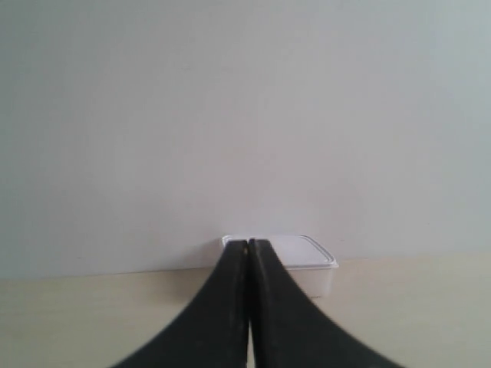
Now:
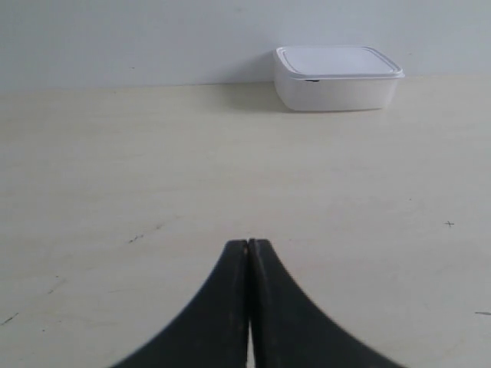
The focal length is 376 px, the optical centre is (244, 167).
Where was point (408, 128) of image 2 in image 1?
[348, 318]
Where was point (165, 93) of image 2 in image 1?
[108, 283]
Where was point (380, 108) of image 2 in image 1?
[321, 296]
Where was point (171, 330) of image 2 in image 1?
on the gripper
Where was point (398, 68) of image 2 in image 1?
[332, 258]
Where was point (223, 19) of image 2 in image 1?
[173, 212]
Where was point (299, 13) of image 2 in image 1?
[242, 207]
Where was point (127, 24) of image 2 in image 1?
[79, 218]
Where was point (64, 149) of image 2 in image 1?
out of view
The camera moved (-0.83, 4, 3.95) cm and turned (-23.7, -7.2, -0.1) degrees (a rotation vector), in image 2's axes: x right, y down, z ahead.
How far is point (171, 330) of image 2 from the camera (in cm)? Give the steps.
Match in image 1: it moves with the camera, so can't triangulate
Depth ~ 7.0 cm
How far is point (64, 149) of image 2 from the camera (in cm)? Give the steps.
Match in image 1: out of view, so can't triangulate
Depth ~ 47.6 cm
